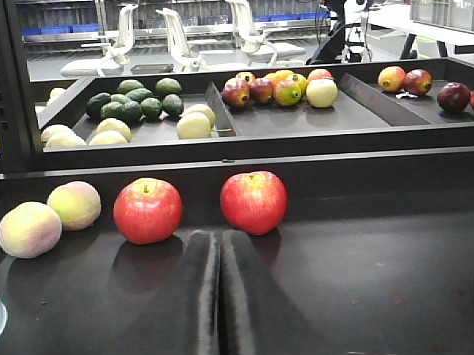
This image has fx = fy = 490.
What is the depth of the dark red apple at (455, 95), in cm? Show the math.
True span ≈ 7.3 cm
Endpoints: (443, 108), (465, 86)
Apparent span = sqrt((465 - 443)^2 + (108 - 86)^2) = 31 px
Distance from the camera = focal length * true span / apparent span = 490 * 7.3 / 31 = 115.4 cm
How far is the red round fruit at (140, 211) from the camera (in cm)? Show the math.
True span ≈ 9.6 cm
Endpoints: (113, 211), (181, 211)
Apparent span = 181 - 113 = 68 px
Distance from the camera = focal length * true span / apparent span = 490 * 9.6 / 68 = 69.2 cm
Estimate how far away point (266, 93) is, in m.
1.401
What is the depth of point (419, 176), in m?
0.825
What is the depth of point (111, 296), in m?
0.607
